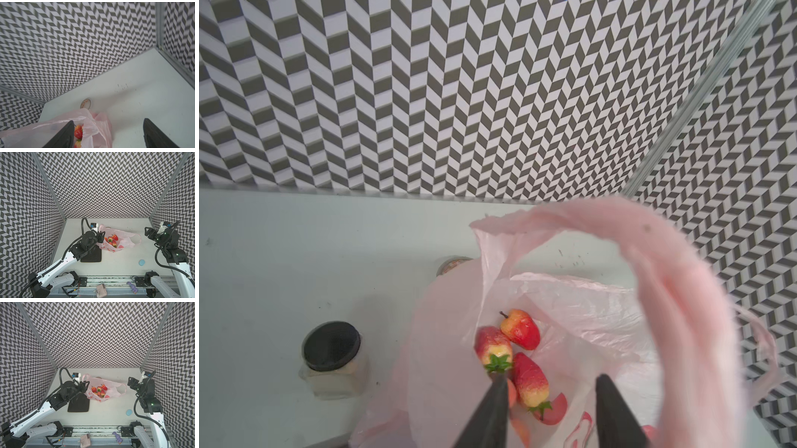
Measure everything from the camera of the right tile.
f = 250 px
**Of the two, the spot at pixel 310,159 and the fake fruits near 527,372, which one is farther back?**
The spot at pixel 310,159

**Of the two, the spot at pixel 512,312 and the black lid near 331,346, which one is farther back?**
The spot at pixel 512,312

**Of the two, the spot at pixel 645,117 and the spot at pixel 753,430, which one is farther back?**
The spot at pixel 645,117

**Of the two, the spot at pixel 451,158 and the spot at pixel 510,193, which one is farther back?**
The spot at pixel 510,193

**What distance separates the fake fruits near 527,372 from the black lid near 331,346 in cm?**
About 22.2 centimeters

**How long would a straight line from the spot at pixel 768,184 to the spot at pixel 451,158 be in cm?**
About 68.7 centimeters

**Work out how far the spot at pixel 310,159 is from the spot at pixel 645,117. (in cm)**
About 72.0 centimeters

